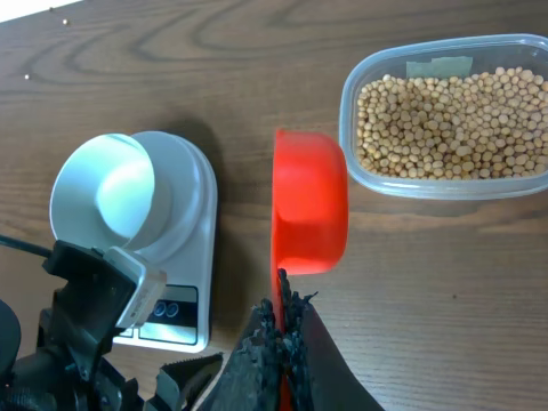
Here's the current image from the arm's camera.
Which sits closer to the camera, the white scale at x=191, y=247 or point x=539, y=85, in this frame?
point x=539, y=85

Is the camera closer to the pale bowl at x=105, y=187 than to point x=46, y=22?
yep

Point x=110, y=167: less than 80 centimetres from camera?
yep

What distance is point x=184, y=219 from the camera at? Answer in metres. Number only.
0.356

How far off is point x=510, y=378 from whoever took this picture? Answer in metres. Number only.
0.278

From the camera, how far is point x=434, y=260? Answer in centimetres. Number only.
31.2

